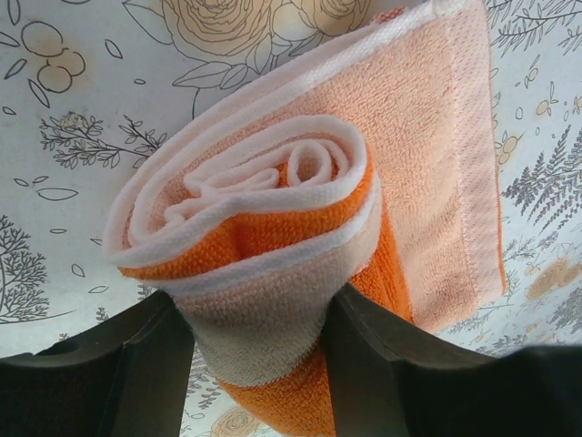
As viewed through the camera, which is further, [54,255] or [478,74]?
[478,74]

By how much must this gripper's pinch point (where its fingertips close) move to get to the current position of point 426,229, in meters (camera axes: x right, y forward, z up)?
(0.075, 0.037, 0.016)

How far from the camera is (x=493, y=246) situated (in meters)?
0.216

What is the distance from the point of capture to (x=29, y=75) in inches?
3.92

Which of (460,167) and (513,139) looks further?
(513,139)

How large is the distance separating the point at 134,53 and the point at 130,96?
13 mm

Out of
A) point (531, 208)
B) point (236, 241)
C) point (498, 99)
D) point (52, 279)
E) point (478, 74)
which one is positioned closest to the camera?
point (236, 241)

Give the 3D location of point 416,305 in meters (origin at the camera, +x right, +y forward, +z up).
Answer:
(0.067, 0.213, -0.047)

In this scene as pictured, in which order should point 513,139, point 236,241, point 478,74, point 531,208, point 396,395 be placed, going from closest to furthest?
point 396,395 → point 236,241 → point 478,74 → point 513,139 → point 531,208

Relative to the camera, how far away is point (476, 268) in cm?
21.9

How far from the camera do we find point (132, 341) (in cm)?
7.5

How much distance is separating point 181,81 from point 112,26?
2.4 centimetres

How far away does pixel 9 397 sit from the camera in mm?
41

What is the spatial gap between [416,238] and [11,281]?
16.5 cm

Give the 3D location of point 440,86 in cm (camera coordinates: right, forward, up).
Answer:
(5.6, 15.0, 4.9)

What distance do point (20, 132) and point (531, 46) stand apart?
0.212m

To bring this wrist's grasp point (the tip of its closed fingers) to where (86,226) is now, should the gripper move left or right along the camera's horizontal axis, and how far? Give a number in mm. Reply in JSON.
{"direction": "left", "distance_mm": 57}

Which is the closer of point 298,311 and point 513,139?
point 298,311

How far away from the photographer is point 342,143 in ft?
0.404

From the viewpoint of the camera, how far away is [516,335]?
40.2cm

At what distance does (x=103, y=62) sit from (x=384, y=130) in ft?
0.319

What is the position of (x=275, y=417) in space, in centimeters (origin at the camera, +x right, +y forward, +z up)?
(-0.6, 14.2, -7.3)

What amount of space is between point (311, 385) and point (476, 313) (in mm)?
237

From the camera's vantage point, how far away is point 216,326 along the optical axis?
0.112 metres

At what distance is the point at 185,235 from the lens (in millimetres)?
103

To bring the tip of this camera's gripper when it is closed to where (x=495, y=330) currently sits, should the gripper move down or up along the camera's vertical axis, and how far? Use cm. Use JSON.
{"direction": "down", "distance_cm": 8.0}

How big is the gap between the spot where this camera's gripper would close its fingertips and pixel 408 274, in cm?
8.5
